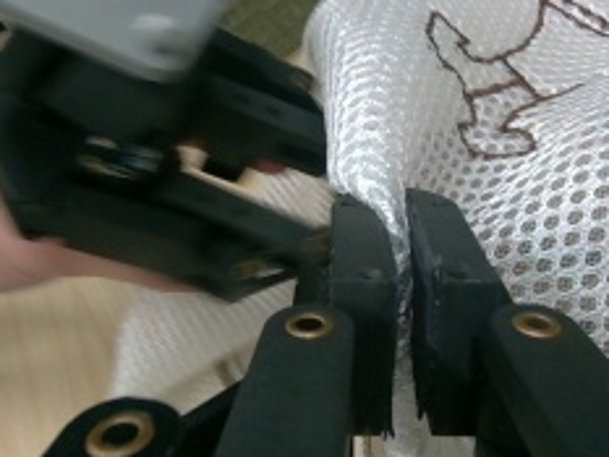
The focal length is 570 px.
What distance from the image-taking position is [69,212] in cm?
14.0

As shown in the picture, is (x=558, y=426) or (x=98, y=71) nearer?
(x=558, y=426)

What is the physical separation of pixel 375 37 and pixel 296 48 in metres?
0.191

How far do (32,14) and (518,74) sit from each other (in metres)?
0.146

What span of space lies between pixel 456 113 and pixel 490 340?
0.115 metres

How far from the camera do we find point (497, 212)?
0.530 ft

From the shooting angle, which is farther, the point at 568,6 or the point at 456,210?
the point at 568,6

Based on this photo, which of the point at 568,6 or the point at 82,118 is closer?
the point at 82,118

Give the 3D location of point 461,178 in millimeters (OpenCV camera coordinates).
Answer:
(47, -15, 168)

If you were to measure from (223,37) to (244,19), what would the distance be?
14.2 cm

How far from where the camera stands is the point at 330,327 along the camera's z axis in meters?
0.073

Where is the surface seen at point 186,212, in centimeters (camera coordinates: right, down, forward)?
(-3.1, -0.4, 15.4)

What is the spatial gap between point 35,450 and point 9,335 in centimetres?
7.1

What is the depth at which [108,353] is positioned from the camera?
288 millimetres

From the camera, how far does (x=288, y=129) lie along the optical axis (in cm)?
17.6

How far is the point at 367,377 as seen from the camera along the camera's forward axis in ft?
0.270

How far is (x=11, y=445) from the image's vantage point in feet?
0.932

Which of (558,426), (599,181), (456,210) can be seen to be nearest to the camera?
(558,426)

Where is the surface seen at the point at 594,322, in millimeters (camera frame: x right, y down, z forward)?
(70, 23, 133)

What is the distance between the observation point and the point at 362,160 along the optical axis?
120 mm

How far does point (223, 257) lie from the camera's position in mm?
157

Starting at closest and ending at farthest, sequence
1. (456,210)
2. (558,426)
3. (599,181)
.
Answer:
1. (558,426)
2. (456,210)
3. (599,181)

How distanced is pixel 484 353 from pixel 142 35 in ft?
0.293
